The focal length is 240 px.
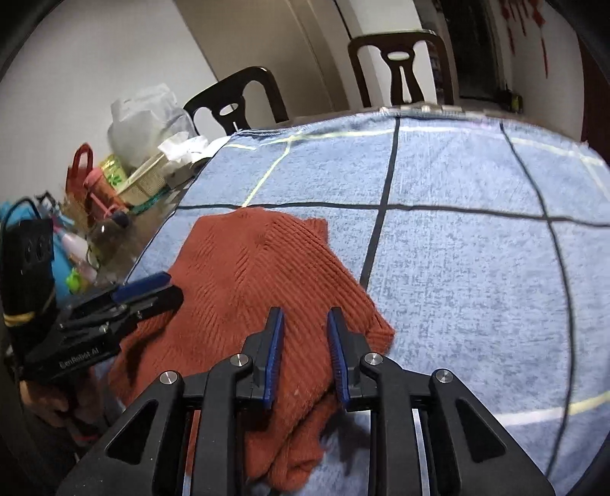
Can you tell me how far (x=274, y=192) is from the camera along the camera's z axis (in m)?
0.271

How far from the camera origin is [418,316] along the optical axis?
4.98 inches

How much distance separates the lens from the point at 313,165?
0.278 metres

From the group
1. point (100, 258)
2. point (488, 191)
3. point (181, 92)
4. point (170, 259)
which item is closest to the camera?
point (488, 191)

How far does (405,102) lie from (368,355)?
101.1 centimetres

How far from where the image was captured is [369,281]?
0.155 metres

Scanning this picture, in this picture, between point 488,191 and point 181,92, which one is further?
point 181,92

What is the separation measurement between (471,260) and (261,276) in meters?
0.143

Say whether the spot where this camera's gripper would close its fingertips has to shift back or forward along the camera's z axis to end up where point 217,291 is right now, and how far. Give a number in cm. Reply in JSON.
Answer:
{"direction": "forward", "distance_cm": 2.3}

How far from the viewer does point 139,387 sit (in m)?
0.119

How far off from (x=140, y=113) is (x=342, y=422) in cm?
91.2

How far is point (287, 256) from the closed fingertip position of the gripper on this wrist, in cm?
4.3

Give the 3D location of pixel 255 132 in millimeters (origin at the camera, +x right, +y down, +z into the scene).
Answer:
(-91, -237, 399)

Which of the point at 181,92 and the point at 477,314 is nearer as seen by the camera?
the point at 477,314

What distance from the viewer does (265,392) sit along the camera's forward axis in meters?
0.069

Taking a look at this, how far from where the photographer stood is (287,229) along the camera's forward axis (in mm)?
165

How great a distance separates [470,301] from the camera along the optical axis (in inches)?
4.60

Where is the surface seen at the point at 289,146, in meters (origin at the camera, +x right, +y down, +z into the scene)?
(-0.022, -0.170, 0.337)

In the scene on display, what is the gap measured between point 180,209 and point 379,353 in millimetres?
355

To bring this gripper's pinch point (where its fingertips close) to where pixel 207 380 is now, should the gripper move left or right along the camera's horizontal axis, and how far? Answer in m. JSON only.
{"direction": "left", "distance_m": 0.034}

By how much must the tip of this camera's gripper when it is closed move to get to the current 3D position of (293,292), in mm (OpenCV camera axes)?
(-6, -16, 1)

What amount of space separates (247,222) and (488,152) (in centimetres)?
27.3

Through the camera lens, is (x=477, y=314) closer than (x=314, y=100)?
Yes

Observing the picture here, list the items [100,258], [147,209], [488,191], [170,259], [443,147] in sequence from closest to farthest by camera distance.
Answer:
[488,191], [443,147], [170,259], [100,258], [147,209]

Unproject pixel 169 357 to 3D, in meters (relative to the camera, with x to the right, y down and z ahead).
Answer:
(-0.091, 0.069, 0.130)

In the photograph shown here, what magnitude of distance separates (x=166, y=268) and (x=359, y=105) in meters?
0.976

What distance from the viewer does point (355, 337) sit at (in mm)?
93
